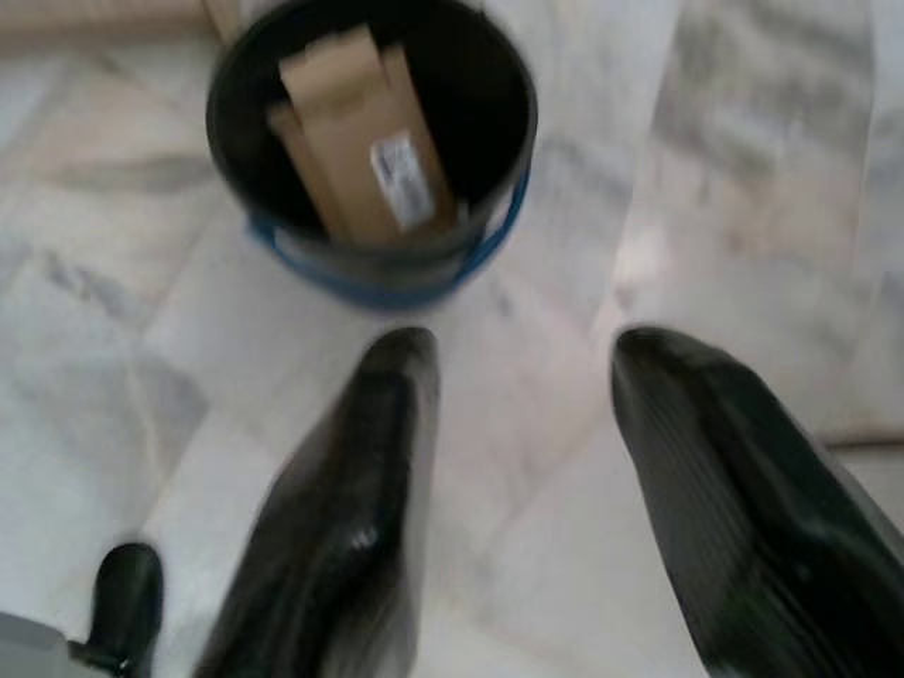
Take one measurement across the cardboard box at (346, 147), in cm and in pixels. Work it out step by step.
Physical size ≈ 14.9 cm
Endpoints: (295, 165), (424, 121)
Size in pixels = √((424 - 295)² + (165 - 121)²) = 136 px
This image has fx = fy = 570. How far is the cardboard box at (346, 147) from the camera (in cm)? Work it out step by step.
Depth = focal length × physical size / size in pixels = 570 × 14.9 / 136 = 62.4 cm
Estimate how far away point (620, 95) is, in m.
0.84
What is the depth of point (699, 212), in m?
0.81
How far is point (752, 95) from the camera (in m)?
0.85
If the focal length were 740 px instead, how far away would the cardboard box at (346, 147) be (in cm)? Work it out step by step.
Depth = focal length × physical size / size in pixels = 740 × 14.9 / 136 = 81.1 cm
